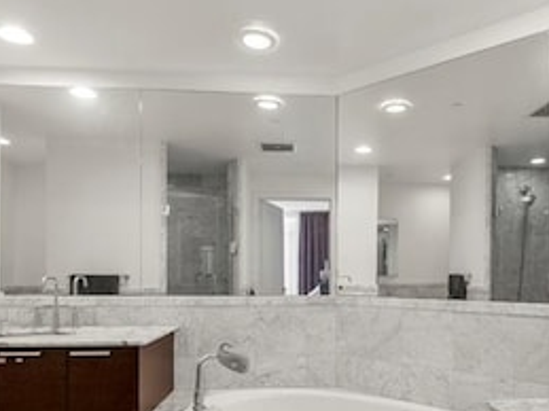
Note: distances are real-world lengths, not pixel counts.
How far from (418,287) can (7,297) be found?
2409 millimetres

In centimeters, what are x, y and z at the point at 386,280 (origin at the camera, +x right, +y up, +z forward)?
(68, -46, 278)

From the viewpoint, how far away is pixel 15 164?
10.7 feet

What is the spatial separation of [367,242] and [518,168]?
95 cm

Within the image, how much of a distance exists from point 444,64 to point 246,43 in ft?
3.41

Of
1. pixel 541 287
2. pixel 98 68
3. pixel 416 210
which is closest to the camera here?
pixel 541 287

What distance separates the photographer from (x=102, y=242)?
3.17 meters

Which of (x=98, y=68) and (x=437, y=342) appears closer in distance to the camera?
(x=437, y=342)

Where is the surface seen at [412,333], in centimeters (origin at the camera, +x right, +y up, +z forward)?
(79, -73, 259)

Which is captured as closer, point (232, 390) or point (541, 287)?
point (541, 287)

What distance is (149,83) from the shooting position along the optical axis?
323cm

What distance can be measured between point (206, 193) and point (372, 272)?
1.15 meters

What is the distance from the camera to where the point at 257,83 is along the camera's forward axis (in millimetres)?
3179

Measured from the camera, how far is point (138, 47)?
292cm

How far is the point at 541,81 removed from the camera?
2186 millimetres

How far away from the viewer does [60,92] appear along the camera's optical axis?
3272 millimetres

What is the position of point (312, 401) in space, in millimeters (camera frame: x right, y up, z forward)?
(232, -1116, 2646)

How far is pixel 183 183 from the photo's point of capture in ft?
10.5

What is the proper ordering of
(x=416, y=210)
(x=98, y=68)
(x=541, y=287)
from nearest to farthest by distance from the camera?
(x=541, y=287)
(x=416, y=210)
(x=98, y=68)

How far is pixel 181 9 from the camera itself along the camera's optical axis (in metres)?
2.46

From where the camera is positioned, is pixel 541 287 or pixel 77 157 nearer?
pixel 541 287

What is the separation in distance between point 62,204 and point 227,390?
151cm

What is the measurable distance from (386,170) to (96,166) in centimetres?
176
